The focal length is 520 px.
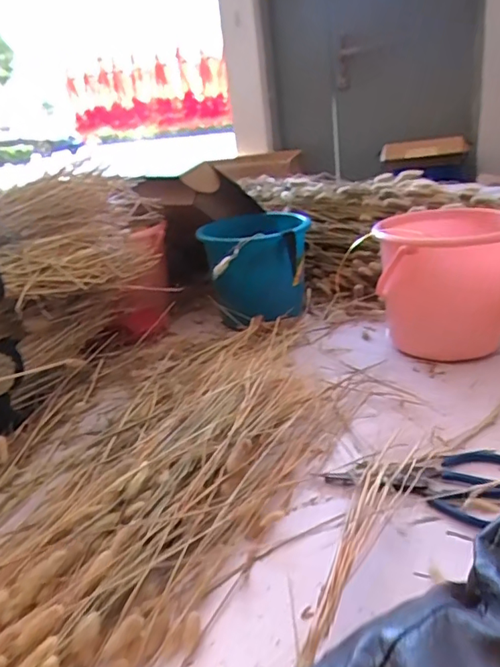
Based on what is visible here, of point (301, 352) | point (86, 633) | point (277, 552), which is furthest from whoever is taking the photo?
point (301, 352)

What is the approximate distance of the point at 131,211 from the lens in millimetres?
932

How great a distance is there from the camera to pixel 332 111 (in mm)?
2661

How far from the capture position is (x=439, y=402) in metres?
0.708

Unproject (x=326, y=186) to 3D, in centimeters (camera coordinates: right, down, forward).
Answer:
(17.3, -33.4, 119.5)

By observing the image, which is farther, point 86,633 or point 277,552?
point 277,552

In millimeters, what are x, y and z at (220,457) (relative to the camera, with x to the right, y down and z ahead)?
(-34, 141, 592)

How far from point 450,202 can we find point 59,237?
696 millimetres

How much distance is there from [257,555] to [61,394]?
18.69 inches

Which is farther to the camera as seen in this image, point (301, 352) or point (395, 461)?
point (301, 352)

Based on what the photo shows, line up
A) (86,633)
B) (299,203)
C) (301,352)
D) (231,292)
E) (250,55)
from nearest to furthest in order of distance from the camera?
1. (86,633)
2. (301,352)
3. (231,292)
4. (299,203)
5. (250,55)

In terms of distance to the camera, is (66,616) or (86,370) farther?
(86,370)

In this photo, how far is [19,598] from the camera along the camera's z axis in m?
0.426

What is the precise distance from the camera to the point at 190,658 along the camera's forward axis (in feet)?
1.371

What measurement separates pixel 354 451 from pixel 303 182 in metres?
0.761

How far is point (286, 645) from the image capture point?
42.0 cm

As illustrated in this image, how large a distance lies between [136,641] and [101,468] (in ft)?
0.812

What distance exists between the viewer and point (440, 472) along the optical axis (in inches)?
22.68

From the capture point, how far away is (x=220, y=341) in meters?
0.958

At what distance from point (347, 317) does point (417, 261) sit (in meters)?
0.249

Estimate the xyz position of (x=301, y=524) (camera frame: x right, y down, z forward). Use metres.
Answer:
(0.054, 0.199, 0.546)

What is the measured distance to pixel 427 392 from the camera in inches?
28.77

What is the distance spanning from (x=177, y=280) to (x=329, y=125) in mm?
1967
